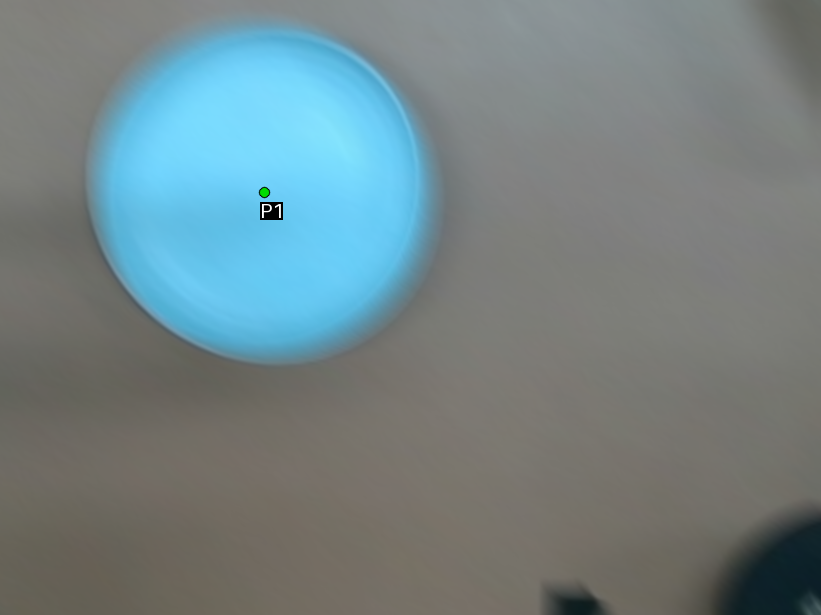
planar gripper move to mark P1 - 3.2 cm to the left and 5.9 cm up
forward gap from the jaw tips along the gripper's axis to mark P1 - 41.8 cm
